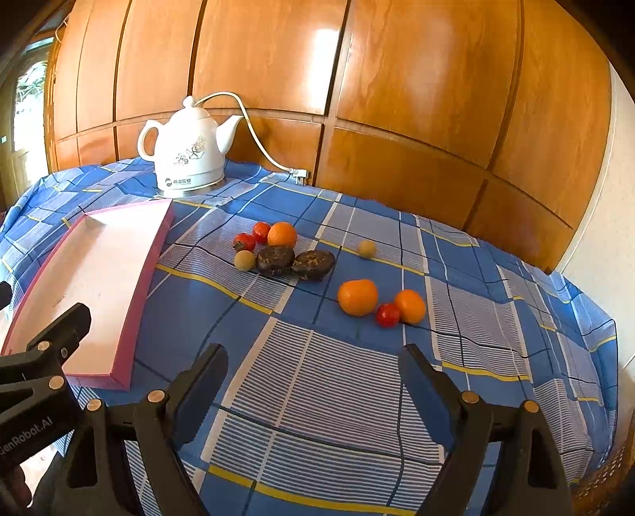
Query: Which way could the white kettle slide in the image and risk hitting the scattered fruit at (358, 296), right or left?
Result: right
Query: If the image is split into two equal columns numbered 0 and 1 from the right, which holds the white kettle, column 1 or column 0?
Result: column 1
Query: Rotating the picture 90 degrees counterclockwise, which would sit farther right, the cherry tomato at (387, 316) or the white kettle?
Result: the cherry tomato
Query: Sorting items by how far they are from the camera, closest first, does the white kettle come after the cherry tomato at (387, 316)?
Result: yes
